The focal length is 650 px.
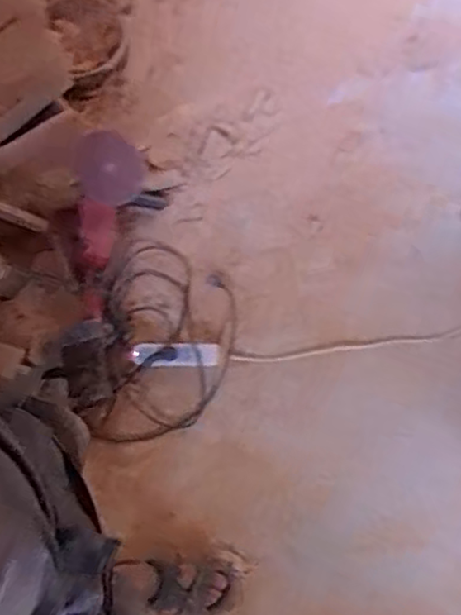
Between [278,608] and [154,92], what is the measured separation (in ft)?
4.515

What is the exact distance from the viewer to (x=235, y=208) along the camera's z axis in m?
1.712

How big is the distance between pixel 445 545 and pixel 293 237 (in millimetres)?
810

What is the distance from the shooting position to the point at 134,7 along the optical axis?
6.406 ft

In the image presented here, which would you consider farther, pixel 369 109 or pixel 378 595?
pixel 369 109

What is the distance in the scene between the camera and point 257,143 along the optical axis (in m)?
1.779

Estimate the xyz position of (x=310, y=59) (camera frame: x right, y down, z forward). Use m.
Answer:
(0.226, -0.701, 1.925)

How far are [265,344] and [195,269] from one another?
263 mm

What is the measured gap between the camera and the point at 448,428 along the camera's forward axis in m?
1.441

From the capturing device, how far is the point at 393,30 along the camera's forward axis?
194.5 centimetres

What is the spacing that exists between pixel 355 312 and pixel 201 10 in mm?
1038

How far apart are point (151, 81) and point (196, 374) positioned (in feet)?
2.902

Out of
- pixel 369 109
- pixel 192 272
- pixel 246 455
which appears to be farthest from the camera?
pixel 369 109

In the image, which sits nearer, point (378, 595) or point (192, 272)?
point (378, 595)

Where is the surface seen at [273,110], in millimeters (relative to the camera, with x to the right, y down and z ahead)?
(117, -534, 1827)

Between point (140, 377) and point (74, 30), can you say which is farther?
point (74, 30)

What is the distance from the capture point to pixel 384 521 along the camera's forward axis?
1.384 metres

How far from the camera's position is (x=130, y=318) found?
1565mm

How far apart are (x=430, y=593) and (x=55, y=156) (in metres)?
1.345

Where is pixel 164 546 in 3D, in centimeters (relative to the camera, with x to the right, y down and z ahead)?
(-14.1, 51.3, 135.3)

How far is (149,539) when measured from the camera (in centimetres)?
136.5

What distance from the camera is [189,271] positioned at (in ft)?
5.346

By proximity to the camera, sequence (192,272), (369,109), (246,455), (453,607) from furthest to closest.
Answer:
(369,109) → (192,272) → (246,455) → (453,607)
